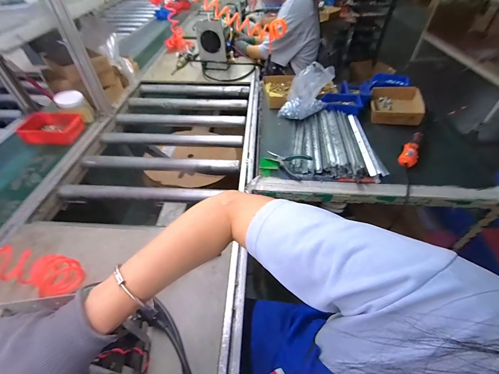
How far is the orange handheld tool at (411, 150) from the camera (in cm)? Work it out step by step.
Edges: (420, 132), (404, 167)
Actual span across the line of sight ~ 13.2 cm
Apparent span = sqrt((420 - 404)**2 + (167 - 132)**2) = 38 px
Focal length ~ 240 px
Depth = focal length * actual span / apparent span = 240 * 13.2 / 38 = 83.4 cm
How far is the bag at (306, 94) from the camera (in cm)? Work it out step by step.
Edges: (318, 62), (291, 119)
Actual span across the line of sight ~ 24.6 cm
Apparent span = sqrt((318 - 291)**2 + (119 - 62)**2) = 63 px
Depth = focal length * actual span / apparent span = 240 * 24.6 / 63 = 93.7 cm
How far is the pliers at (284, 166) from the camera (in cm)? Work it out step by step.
Edges: (264, 158), (301, 178)
Actual span across the line of sight ~ 13.8 cm
Apparent span = sqrt((301 - 264)**2 + (178 - 158)**2) = 42 px
Depth = focal length * actual span / apparent span = 240 * 13.8 / 42 = 78.9 cm
